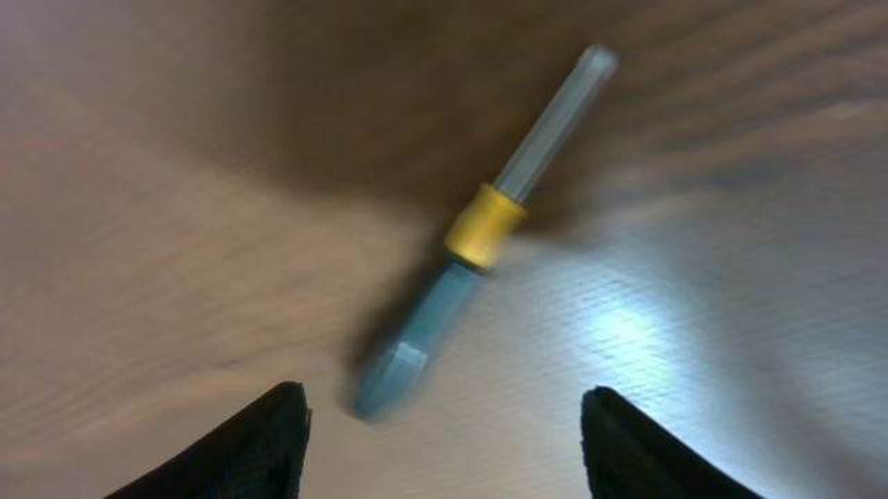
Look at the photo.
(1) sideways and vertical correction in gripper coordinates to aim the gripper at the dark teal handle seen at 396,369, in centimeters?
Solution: Shift 1.8 cm left and 3.9 cm down.
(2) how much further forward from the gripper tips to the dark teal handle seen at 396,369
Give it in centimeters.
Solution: Around 5.8 cm to go.
